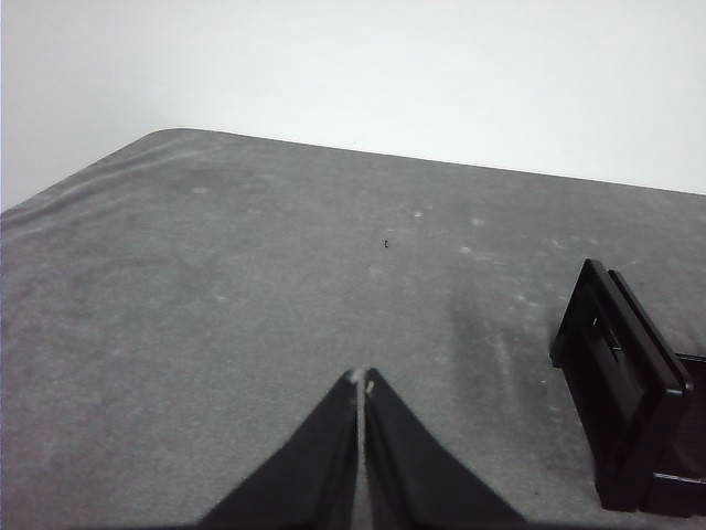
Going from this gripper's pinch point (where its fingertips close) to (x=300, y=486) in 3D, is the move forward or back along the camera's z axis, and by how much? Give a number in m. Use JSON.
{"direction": "back", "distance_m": 0.048}

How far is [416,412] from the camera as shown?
0.29m

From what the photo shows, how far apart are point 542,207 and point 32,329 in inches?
20.50

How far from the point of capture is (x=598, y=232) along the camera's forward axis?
0.55 m

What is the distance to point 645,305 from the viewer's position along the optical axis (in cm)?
42.5

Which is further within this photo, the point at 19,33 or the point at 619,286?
the point at 19,33

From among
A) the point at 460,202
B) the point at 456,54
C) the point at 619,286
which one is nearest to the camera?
the point at 619,286

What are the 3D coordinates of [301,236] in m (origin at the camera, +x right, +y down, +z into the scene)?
(-0.056, -0.027, 0.474)

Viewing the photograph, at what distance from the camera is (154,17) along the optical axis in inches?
25.88

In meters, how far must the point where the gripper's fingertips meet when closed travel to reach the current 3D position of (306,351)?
0.21

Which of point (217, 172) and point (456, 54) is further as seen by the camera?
point (456, 54)

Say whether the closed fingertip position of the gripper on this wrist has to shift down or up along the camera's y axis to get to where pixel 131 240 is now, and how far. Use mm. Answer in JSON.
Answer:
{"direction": "up", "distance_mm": 52}

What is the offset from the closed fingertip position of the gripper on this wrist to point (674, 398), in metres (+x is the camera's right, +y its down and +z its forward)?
(0.132, 0.027, 0.090)

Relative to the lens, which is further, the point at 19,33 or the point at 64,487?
the point at 19,33

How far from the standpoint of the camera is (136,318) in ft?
1.13

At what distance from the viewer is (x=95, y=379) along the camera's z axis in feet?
0.96

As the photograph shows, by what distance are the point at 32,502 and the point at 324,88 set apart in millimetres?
580

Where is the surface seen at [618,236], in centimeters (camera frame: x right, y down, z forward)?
(27.8, -3.1, 54.4)

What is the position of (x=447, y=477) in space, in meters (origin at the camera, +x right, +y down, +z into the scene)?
(0.013, 0.032, 0.077)

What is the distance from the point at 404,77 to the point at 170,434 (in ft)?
1.78

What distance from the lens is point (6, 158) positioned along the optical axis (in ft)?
2.53

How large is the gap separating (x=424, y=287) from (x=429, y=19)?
0.39 m

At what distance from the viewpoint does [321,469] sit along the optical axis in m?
0.08

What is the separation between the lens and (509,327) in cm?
37.7

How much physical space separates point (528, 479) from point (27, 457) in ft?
0.82

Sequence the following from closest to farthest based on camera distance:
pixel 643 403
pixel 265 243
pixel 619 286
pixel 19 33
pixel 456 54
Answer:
1. pixel 643 403
2. pixel 619 286
3. pixel 265 243
4. pixel 456 54
5. pixel 19 33

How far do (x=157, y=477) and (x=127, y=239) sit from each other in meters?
0.26
